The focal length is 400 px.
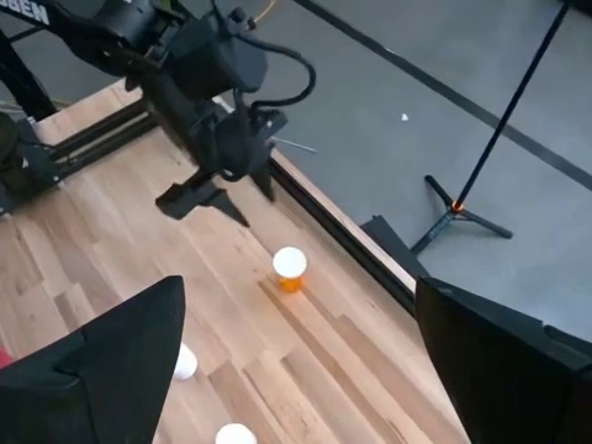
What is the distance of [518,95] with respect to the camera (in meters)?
1.09

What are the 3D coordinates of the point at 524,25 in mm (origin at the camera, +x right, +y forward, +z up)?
(1278, 2318, 1104)

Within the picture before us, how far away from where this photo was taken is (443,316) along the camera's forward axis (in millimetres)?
96

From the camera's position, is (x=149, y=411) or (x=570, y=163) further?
(x=570, y=163)

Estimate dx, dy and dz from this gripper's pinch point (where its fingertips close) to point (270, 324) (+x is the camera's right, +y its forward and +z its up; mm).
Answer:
(-40, 461, -128)

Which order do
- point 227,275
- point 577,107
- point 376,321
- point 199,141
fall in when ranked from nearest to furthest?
point 199,141 → point 376,321 → point 227,275 → point 577,107

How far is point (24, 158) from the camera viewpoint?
0.69 metres

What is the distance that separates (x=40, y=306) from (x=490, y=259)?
1.48 metres

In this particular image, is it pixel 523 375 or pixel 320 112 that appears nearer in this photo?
pixel 523 375

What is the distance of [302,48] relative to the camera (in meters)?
2.28

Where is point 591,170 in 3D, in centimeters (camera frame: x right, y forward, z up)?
(123.9, 175.9, 21.6)

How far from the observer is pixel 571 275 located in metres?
1.50

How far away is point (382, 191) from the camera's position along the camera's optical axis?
173.7cm

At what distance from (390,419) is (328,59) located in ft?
6.77

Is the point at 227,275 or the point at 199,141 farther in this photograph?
the point at 227,275

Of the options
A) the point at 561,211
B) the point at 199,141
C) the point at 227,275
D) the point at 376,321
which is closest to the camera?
the point at 199,141

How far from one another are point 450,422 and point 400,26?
2.34 meters

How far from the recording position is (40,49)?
2.35 m

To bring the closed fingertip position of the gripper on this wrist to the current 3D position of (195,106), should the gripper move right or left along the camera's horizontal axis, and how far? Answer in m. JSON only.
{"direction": "left", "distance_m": 0.106}

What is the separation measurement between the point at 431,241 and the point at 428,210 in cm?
17.0

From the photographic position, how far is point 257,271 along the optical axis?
0.62 m

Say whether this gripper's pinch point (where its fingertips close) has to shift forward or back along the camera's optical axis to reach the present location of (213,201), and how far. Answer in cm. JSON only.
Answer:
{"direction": "forward", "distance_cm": 33.3}

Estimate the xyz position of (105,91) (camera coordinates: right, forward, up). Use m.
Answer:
(-0.417, 0.845, 0.285)

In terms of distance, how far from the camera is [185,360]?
50.4cm

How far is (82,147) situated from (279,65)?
164.4 cm

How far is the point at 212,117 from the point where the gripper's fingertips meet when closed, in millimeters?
347

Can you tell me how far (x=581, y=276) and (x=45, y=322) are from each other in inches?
66.25
